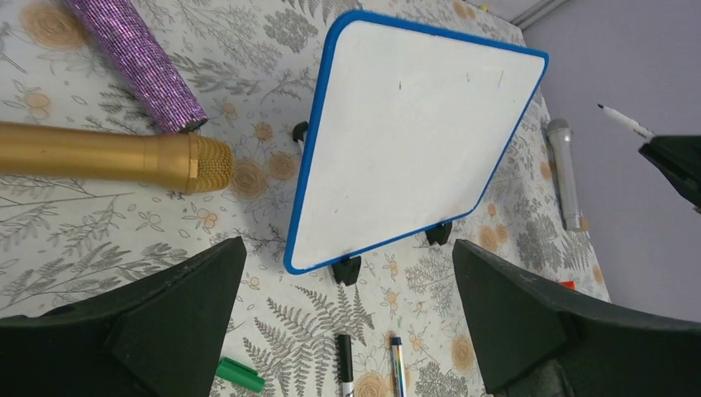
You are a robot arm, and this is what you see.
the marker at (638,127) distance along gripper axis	22.6 centimetres.
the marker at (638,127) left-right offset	31.2 centimetres to the right.
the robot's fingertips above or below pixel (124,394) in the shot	Above.
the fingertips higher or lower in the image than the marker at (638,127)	Lower.
